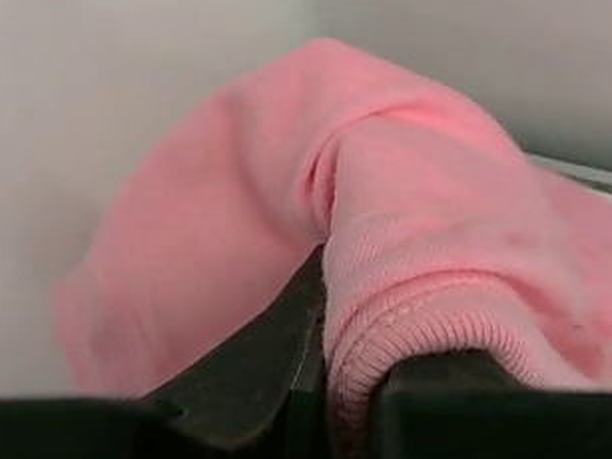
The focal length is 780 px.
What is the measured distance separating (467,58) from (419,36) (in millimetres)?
36

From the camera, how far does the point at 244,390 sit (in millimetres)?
83

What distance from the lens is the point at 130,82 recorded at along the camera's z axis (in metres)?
0.41

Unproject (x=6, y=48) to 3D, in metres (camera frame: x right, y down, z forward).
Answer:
(-0.125, -0.076, 0.336)

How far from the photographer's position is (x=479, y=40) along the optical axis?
0.50 metres

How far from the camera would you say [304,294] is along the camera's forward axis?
4.60 inches

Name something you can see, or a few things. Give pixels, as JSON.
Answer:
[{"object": "t-shirt", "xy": [413, 236]}]

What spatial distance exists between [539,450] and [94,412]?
22 millimetres

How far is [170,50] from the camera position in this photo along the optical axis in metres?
0.43

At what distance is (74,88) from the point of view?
0.38 metres

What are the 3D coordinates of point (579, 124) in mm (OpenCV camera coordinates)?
(195, -75, 539)

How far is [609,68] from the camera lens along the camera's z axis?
480mm

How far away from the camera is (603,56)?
18.62 inches
